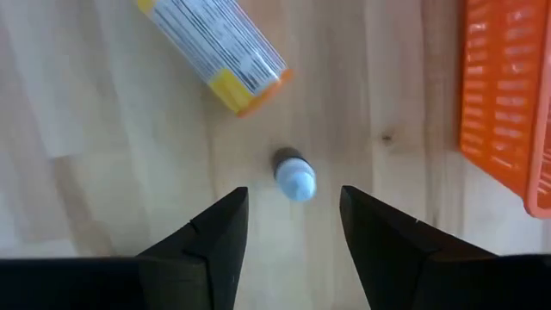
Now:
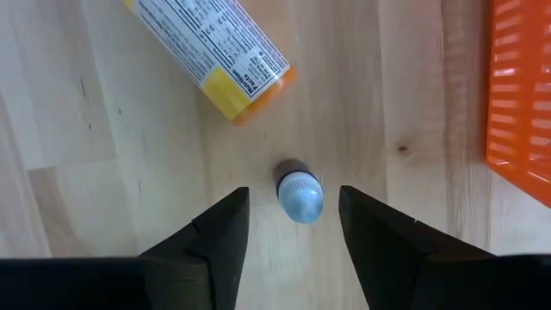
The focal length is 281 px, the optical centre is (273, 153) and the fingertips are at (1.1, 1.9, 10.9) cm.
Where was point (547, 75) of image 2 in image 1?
[508, 73]
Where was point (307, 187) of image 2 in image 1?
[301, 171]
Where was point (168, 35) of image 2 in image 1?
[180, 39]
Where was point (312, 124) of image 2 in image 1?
[306, 116]
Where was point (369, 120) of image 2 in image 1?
[357, 113]
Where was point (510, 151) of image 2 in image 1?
[480, 141]
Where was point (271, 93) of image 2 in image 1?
[271, 90]
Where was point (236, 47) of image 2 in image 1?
[241, 51]
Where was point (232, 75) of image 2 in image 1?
[237, 74]
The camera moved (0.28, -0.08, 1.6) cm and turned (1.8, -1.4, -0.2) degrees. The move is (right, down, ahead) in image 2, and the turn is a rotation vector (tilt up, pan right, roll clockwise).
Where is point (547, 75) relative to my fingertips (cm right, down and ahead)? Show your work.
Match in image 1: (508, 73)
Lens distortion: small
Without the rotation = (508, 73) rotated by (-1.8, 1.4, 0.2) degrees = (518, 82)
Disparity in x = 518 - 547 = -29 px
Pixels from centre = 518 - 273 = 245 px
Depth = (focal length * move right - pixels from centre * move ahead) / disparity = (281 * 0.28 - 245 * 1.6) / (-29) = (78.68 - 392) / (-29) = -313.32 / (-29) = 10.8 cm
Right of the camera = (x - centre x) * depth / focal length = (547 - 273) * 10.8 / 281 = 10.5 cm
Down from the camera = (y - centre y) * depth / focal length = (75 - 153) * 10.8 / 281 = -3.0 cm
From the fingertips = (right, down, depth) - fingertips = (10.5, -3.0, 10.8) - (1.1, 1.9, 10.9) = (9.4, -4.9, -0.1) cm
Is that point where the fingertips would close? no
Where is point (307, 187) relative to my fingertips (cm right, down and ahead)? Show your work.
Match in image 1: (301, 171)
Lens distortion: small
Without the rotation = (301, 171) rotated by (-1.8, 1.4, 0.2) degrees = (308, 180)
Disparity in y = 180 - 187 = -7 px, too small to triangulate
Depth: about 10.8 cm
Right of the camera = (x - centre x) * depth / focal length = (307 - 273) * 10.8 / 281 = 1.3 cm
Down from the camera = (y - centre y) * depth / focal length = (187 - 153) * 10.8 / 281 = 1.3 cm
From the fingertips = (right, down, depth) - fingertips = (1.3, 1.3, 10.8) - (1.1, 1.9, 10.9) = (0.2, -0.6, -0.1) cm
Is that point where the fingertips would close? yes
